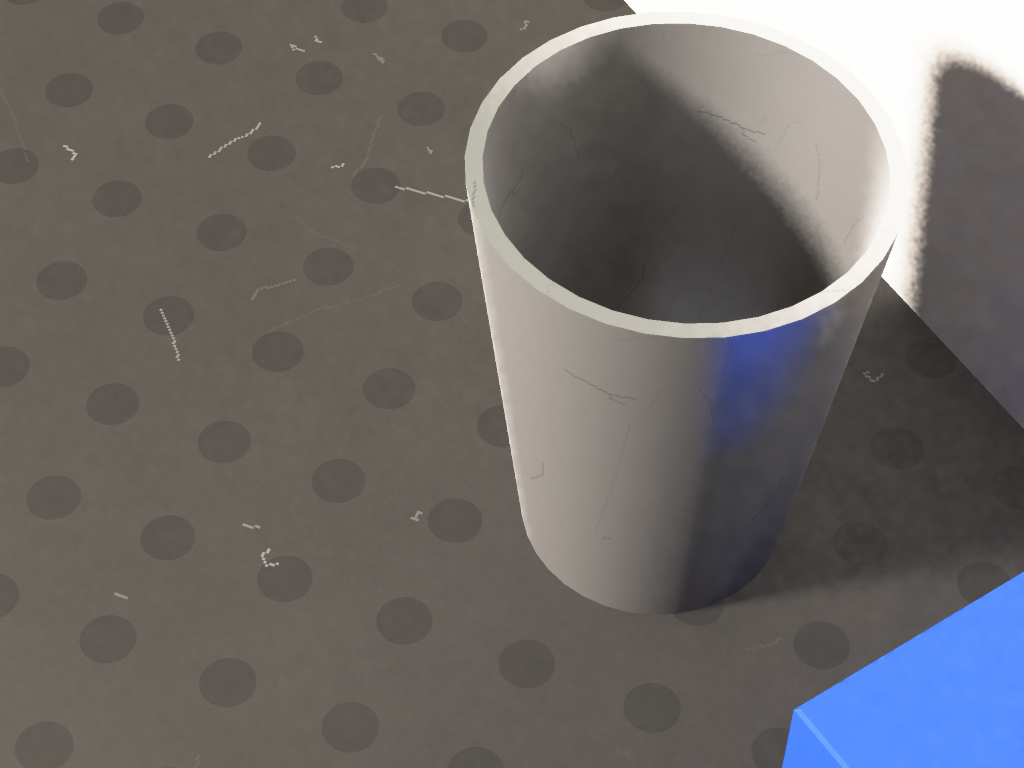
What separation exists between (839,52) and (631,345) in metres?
0.133

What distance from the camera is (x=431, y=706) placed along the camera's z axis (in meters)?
0.465

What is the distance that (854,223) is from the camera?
0.436 metres

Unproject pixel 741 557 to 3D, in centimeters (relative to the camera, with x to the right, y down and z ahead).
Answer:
(4.3, 3.2, 46.7)

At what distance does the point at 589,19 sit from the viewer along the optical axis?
1.895 ft

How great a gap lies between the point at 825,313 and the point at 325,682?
0.419ft

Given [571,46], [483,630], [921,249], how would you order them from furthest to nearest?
[921,249], [483,630], [571,46]

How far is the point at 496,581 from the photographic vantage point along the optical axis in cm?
48.2

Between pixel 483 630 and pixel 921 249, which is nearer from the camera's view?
pixel 483 630

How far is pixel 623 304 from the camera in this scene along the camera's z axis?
1.589 feet

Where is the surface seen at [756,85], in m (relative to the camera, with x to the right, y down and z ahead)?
(0.043, -0.053, 0.443)

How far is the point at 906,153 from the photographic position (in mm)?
501

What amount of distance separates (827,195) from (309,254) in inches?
5.23

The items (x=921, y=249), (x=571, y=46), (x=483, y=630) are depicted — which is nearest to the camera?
(x=571, y=46)

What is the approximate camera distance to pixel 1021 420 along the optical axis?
0.506 metres

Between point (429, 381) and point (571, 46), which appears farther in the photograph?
point (429, 381)

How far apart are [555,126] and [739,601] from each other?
0.333 ft

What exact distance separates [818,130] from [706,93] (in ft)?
0.073

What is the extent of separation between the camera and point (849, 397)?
511 mm

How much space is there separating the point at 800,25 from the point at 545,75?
0.100m

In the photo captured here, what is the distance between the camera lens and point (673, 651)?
0.473 m

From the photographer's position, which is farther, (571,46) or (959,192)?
(959,192)

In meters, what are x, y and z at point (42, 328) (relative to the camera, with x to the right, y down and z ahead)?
(-0.098, -0.012, 0.519)
